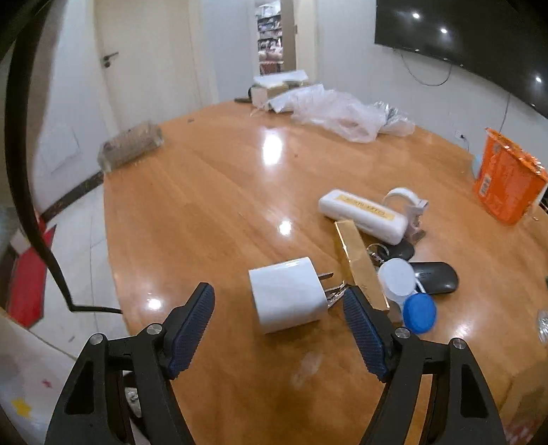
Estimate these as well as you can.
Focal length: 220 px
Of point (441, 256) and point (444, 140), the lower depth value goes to point (441, 256).
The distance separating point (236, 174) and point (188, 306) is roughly twenty-two centimetres.
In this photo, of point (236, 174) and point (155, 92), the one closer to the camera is point (236, 174).
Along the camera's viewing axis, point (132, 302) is fifteen centimetres out.
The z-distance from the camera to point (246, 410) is ten centimetres.
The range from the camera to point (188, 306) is nine centimetres.
